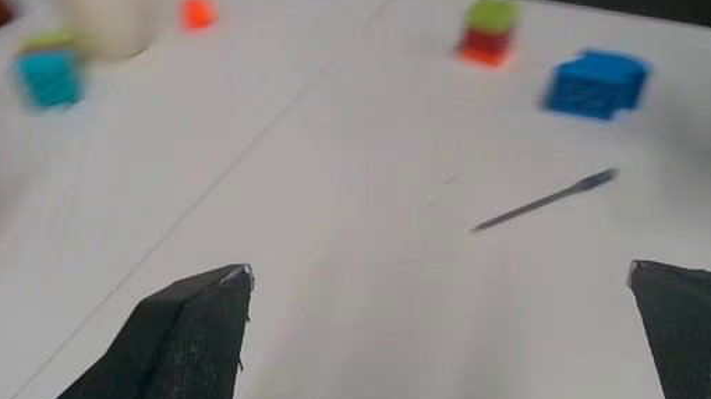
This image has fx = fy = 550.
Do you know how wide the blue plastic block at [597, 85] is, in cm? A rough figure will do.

For the blue plastic block at [597, 85], the width is 6 cm.

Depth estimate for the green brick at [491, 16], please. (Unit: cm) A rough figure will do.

The estimated depth of the green brick at [491, 16] from the camera is 41 cm.

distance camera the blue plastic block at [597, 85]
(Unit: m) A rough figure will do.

The blue plastic block at [597, 85] has a depth from the camera of 0.36 m.

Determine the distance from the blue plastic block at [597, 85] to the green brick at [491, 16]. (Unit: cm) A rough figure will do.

The 3D distance between the blue plastic block at [597, 85] and the green brick at [491, 16] comes to 11 cm.

